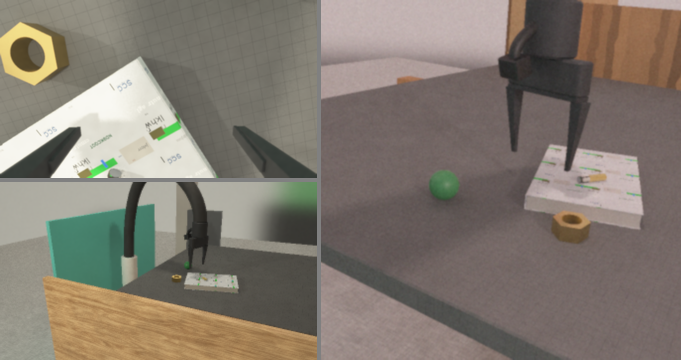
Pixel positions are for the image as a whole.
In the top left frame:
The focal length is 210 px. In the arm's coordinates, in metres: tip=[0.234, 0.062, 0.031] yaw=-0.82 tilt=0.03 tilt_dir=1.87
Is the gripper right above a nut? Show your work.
Nut: pixel (20, 57)
Going straight down, the gripper lands at: (158, 110)
Gap right in the picture ~ -0.104 m
Gap up in the picture ~ 0.038 m
Picture right, in the arm's axes = (cos(yaw), sin(yaw)) = (cos(-0.82), sin(-0.82)) = (0.682, -0.731)
Picture up, in the arm's axes = (-sin(yaw), cos(yaw)) = (0.731, 0.682)
Move = gap right * picture right + gap up * picture up = -0.104 * (0.682, -0.731) + 0.038 * (0.731, 0.682) = (-0.043, 0.102) m
Target = tip + move = (0.234, 0.062) + (-0.043, 0.102) = (0.191, 0.164) m
Length of the move = sqrt((-0.043)**2 + 0.102**2) = 0.111 m
Lined up (within 0.02 m)? 0.111 >= 0.02, so no
